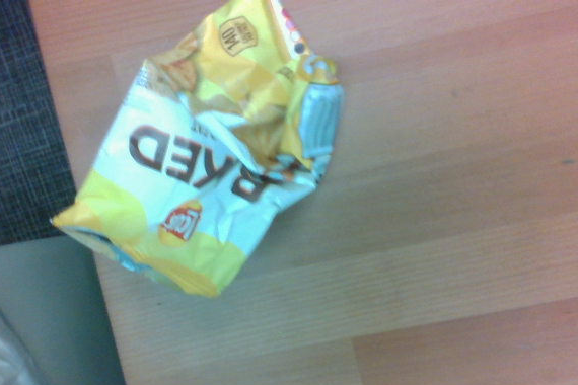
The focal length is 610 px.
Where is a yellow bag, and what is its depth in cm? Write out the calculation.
Position in the image: (196, 146)
Edge pixels: (129, 92), (305, 194)
Span in pixels = √((305 − 129)² + (194 − 92)²) = 203 px
Real span ≈ 9.6 cm
Depth = focal length × real span / span in pixels = 610 × 9.6 / 203 = 28.8 cm
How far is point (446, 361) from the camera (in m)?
0.32
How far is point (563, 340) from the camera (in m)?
0.32
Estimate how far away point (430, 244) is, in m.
0.32
